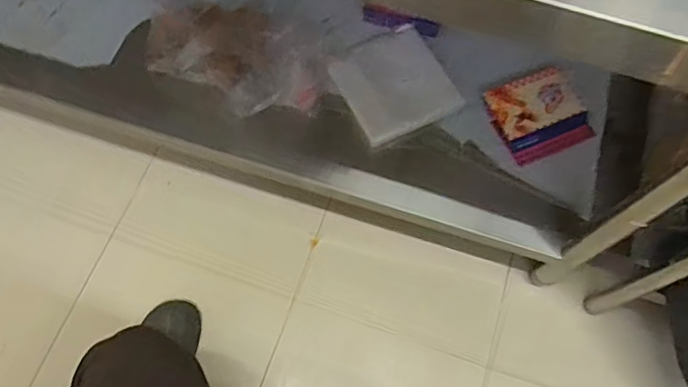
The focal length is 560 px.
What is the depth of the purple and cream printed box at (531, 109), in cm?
108.1
